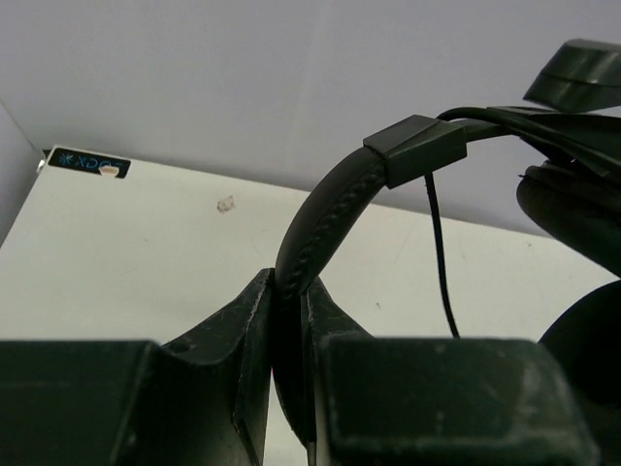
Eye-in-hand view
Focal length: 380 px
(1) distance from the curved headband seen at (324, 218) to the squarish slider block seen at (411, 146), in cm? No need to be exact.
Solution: Somewhere around 3 cm.
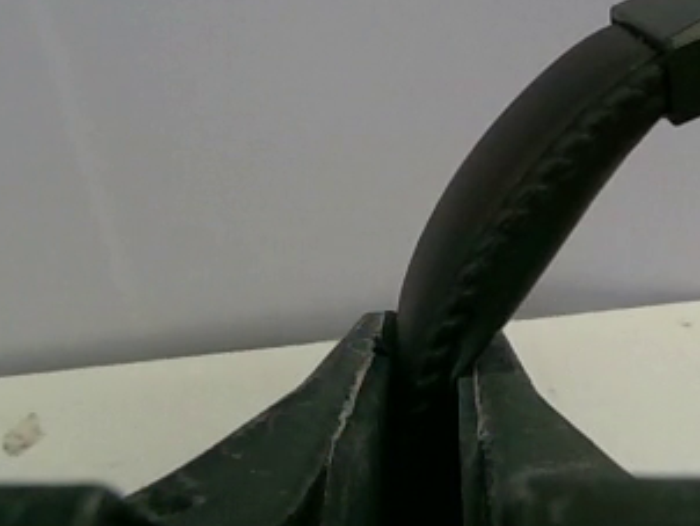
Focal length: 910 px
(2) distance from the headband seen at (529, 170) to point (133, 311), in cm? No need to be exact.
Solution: Somewhere around 59 cm.
